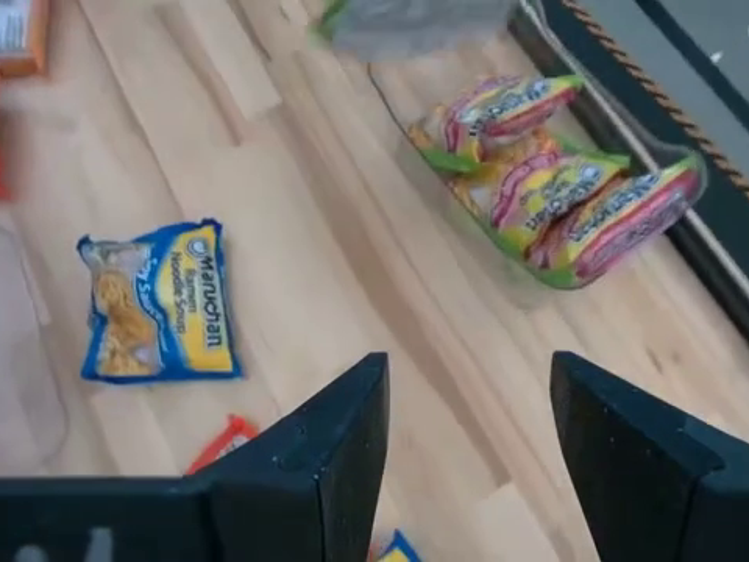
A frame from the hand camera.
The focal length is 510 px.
### Where should a robot be, right or left of the orange packet at pixel <233, 431>, to pull it away from the side edge of the picture it's nearest?
A) right B) left
A

### If you crop this photo from the bottom edge upward, is the orange packet at pixel <233, 431> the last of the two to be cut away, compared with the blue-yellow packet at pixel <163, 341>?
A) no B) yes
A

### Sweeping a ruler's edge top-to-bottom across the picture, which object does it meet first, the blue-yellow packet at pixel <163, 341> or the orange packet at pixel <233, 431>?
A) the orange packet B) the blue-yellow packet
B

